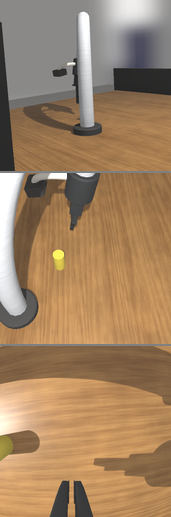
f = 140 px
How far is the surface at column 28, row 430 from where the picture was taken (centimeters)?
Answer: 15.9 cm
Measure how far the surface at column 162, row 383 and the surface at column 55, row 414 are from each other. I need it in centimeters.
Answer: 14.9 cm
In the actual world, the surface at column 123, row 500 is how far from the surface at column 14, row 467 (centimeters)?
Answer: 16.7 cm
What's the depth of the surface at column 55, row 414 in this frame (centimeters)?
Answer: 15.9 cm
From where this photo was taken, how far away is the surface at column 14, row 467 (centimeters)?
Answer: 16.6 cm
